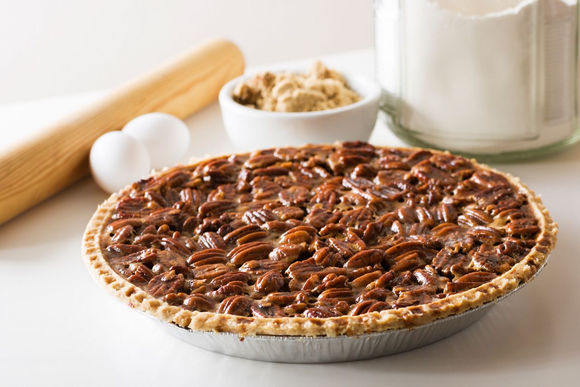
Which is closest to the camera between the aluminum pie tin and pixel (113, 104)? the aluminum pie tin
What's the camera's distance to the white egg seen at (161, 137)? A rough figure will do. The depth is 0.76 meters.
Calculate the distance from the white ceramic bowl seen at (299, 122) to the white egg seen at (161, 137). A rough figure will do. It comes to 0.10 meters.
